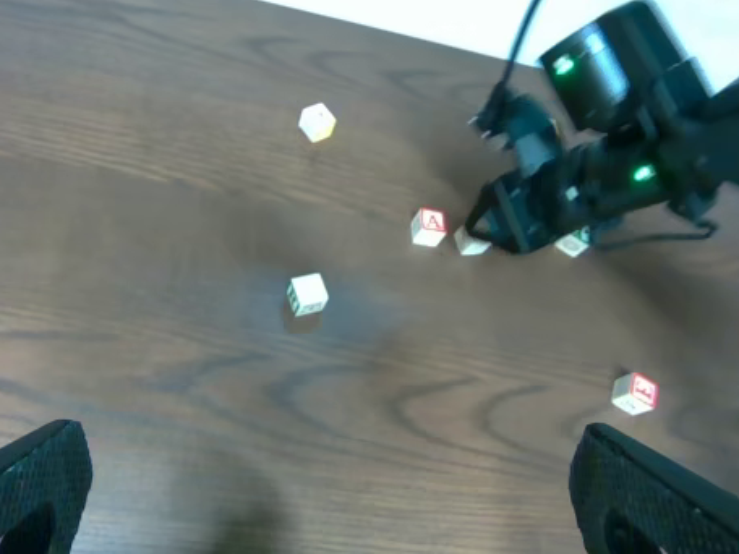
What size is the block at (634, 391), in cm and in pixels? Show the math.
Actual size: about 4.4 cm
Endpoints: (634, 373), (634, 413)
Size in pixels = 413 - 373 = 40 px
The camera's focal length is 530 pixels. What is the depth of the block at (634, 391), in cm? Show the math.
Depth = focal length * actual size / size in pixels = 530 * 4.4 / 40 = 58.3 cm
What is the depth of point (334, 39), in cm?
75.0
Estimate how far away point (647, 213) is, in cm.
72.9
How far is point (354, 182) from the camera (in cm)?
63.2
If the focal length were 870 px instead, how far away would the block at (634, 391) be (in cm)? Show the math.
Depth = focal length * actual size / size in pixels = 870 * 4.4 / 40 = 95.7 cm
